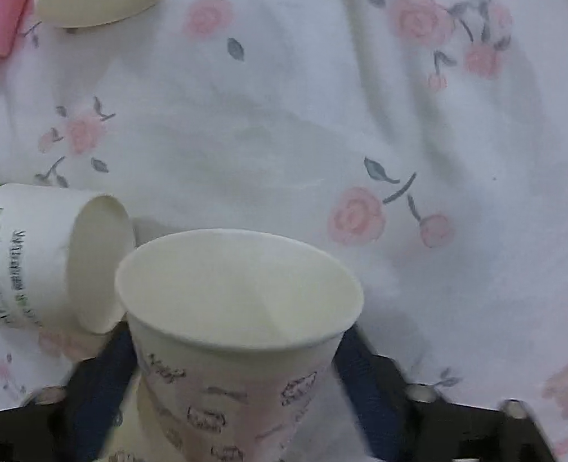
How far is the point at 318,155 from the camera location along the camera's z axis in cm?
11.7

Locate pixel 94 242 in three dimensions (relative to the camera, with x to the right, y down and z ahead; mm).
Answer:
(-65, 4, 108)

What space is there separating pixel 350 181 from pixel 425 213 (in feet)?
0.091

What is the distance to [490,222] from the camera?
10.5 cm

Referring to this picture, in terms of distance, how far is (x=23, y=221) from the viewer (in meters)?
0.089

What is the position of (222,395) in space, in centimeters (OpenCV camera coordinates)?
(-1.4, 4.0, 7.6)

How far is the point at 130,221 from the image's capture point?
0.129 m

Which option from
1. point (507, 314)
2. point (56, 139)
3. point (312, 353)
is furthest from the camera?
point (56, 139)

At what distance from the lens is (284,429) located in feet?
0.305

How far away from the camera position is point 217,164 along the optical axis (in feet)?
0.405

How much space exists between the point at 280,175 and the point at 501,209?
80 millimetres

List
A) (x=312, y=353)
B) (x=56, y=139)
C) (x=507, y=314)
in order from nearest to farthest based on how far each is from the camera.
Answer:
(x=312, y=353), (x=507, y=314), (x=56, y=139)

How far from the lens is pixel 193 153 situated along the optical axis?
12.4 centimetres

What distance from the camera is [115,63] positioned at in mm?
121

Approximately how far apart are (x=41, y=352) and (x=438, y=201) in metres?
0.207

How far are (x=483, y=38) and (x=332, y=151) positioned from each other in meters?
0.071

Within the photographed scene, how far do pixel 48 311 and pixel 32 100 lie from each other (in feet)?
0.355

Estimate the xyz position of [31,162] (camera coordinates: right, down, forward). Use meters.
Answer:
(-0.119, -0.034, 0.132)

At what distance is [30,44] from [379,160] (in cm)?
17.2

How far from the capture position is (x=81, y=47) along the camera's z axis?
12.0cm

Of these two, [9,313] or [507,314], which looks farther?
[507,314]

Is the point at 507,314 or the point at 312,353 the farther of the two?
the point at 507,314

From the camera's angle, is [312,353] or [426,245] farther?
[426,245]
